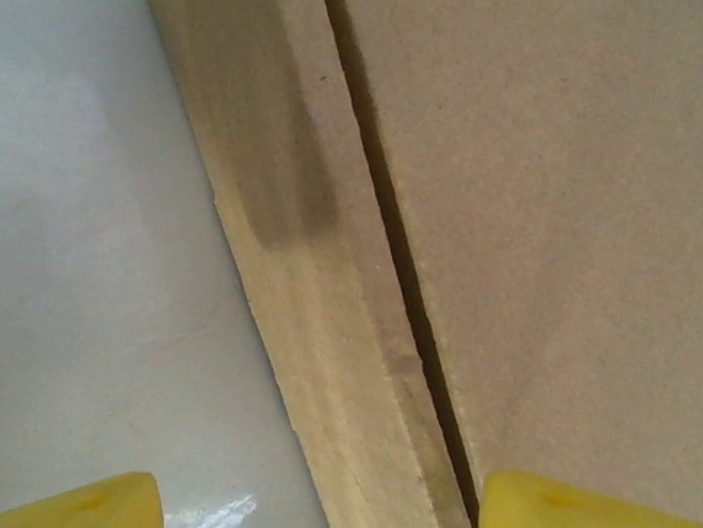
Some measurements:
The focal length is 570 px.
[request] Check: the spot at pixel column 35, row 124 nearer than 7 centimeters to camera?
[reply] Nope
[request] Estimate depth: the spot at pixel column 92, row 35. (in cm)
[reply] 10.9 centimeters
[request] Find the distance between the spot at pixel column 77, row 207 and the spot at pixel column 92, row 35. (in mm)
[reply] 34 millimeters
